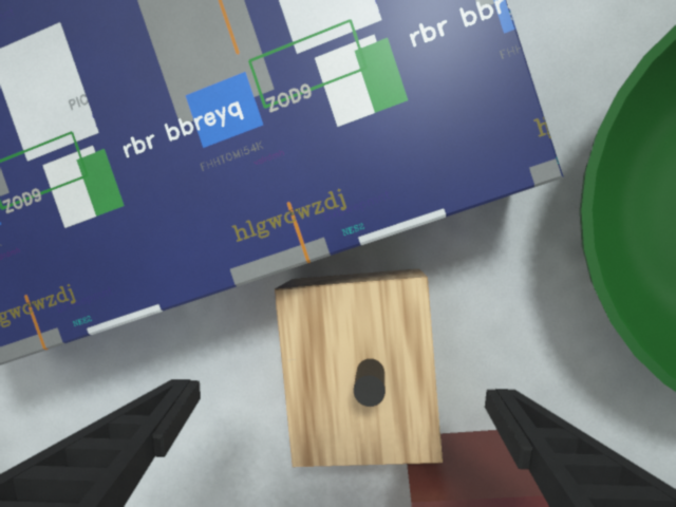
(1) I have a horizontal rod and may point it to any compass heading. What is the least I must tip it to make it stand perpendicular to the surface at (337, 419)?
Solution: Approx. 90°
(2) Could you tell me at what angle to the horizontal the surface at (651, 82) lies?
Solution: Approx. 55°
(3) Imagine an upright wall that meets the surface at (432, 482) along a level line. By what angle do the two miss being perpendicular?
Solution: Approx. 90°
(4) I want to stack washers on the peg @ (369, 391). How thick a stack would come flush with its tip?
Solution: Approx. 16 mm
